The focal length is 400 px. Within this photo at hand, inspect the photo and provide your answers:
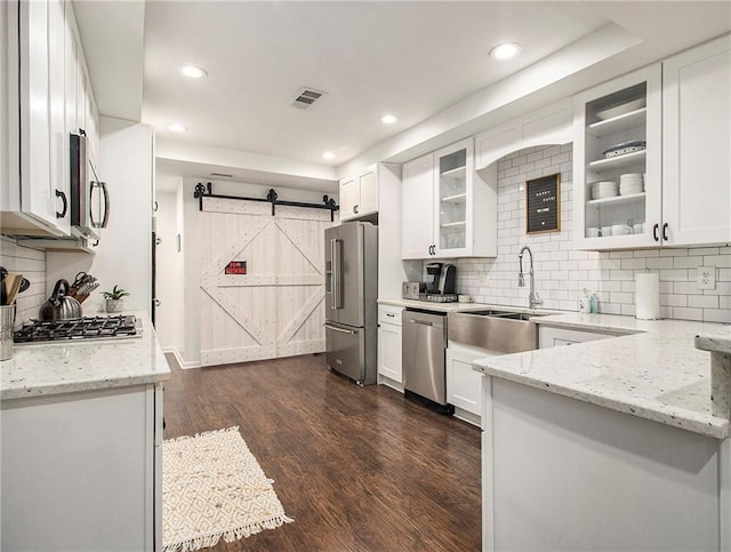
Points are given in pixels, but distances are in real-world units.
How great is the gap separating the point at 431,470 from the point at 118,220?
281 centimetres

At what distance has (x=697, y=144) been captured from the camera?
6.86 ft

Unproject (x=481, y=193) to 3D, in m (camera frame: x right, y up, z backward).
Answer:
(1.03, 0.73, -3.56)

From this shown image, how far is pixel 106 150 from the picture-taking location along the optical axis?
9.75ft

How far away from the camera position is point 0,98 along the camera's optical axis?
102 cm

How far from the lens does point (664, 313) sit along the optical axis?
8.24 ft

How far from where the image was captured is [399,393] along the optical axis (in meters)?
4.03

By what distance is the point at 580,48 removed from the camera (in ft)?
7.86

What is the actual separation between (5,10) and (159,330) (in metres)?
5.70

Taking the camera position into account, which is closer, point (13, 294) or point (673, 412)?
point (673, 412)

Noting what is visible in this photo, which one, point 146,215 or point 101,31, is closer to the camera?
point 101,31

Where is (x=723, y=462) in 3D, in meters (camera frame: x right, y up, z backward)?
(0.69, -0.36, -0.77)

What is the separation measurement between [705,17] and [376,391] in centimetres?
360

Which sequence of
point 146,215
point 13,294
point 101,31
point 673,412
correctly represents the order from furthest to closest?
point 146,215
point 101,31
point 13,294
point 673,412

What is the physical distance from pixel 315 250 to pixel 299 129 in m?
2.25

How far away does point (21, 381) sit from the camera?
1.11m

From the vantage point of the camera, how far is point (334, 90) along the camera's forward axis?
3166mm

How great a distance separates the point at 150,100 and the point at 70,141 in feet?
6.71

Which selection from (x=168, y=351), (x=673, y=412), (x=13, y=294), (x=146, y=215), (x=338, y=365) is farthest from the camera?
(x=168, y=351)

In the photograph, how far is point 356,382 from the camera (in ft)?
14.3

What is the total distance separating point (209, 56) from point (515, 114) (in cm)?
224

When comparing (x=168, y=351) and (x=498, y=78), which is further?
(x=168, y=351)

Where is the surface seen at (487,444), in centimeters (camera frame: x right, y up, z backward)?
(38, -52, -124)
